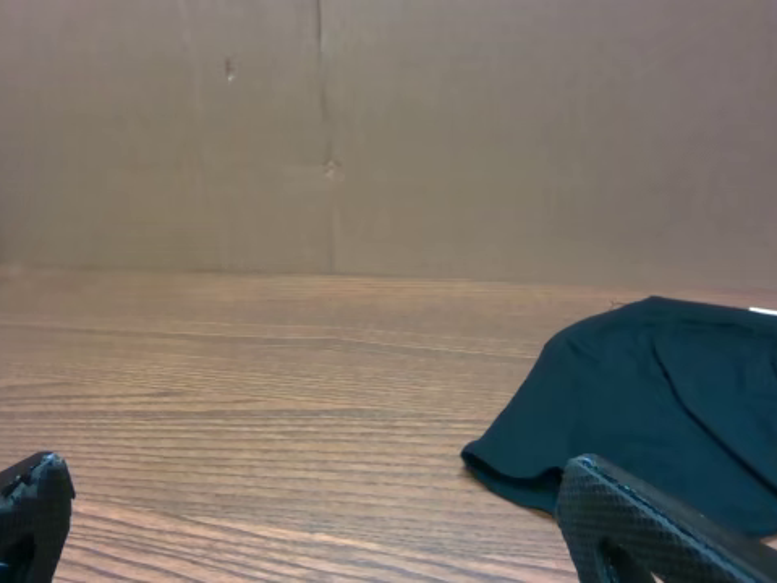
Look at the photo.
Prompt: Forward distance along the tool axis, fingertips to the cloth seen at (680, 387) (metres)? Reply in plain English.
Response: The cloth seen at (680, 387) is 0.262 m ahead.

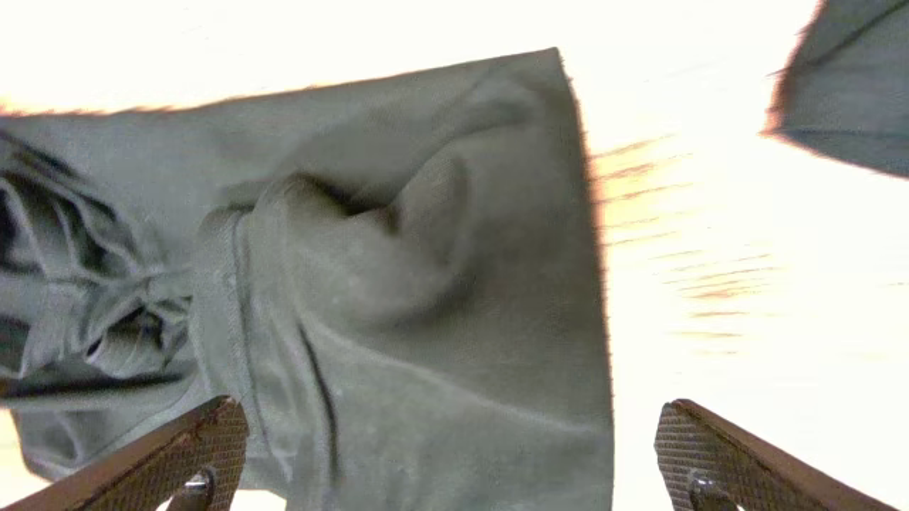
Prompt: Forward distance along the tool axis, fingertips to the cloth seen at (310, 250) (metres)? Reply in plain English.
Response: The cloth seen at (310, 250) is 0.106 m ahead.

